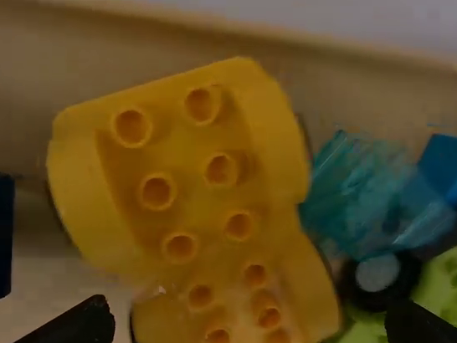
If the image centre were the origin and the x-axis pointed right, would the black wheel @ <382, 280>'s x value be negative or positive? Return JSON.
Answer: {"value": "positive"}
A person stands across from the camera looking straight at it. To that person, is the black wheel on the left or right side of the block @ <178, 174>? Return JSON.
Answer: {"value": "left"}
If this picture were rotated 90 degrees clockwise, which of the black wheel or the block @ <178, 174> would be further left? Return JSON.
Answer: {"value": "the black wheel"}
